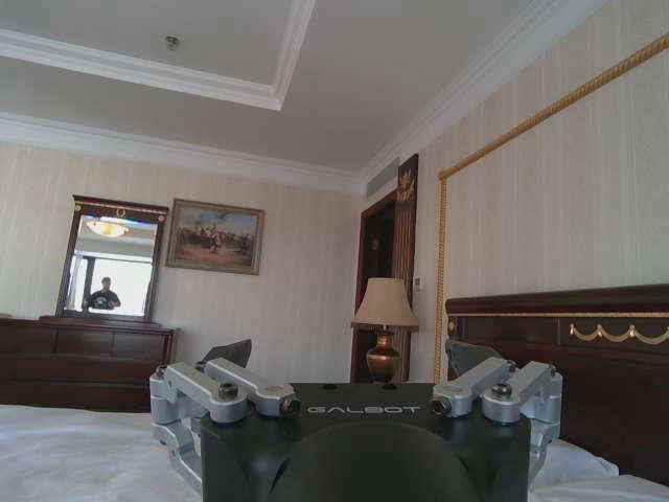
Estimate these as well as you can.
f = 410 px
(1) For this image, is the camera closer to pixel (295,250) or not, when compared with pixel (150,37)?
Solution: nope
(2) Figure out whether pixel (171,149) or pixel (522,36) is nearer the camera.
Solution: pixel (522,36)
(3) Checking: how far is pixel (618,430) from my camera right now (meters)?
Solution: 1.24
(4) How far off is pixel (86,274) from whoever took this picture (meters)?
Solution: 3.34
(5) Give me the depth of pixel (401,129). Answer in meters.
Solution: 3.12
